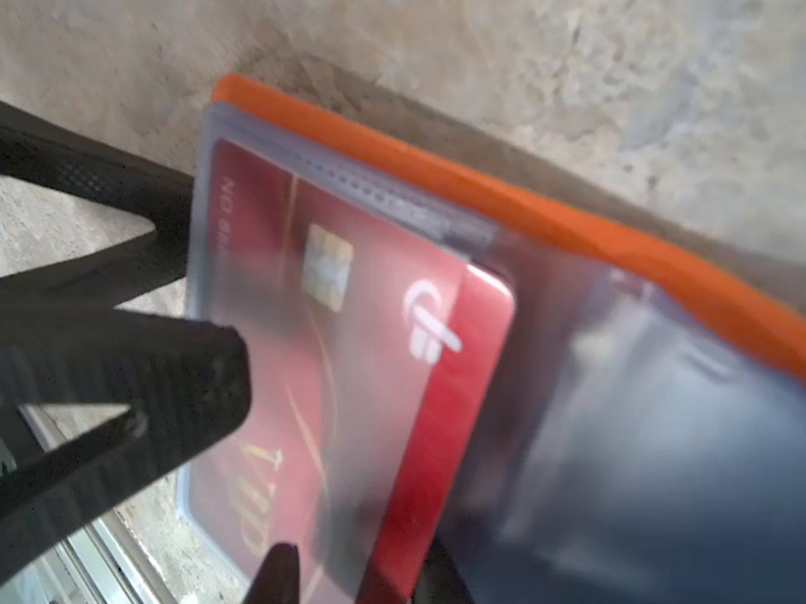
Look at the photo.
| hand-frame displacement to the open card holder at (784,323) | Right by 4.7 centimetres, up by 5.5 centimetres and back by 1.3 centimetres |
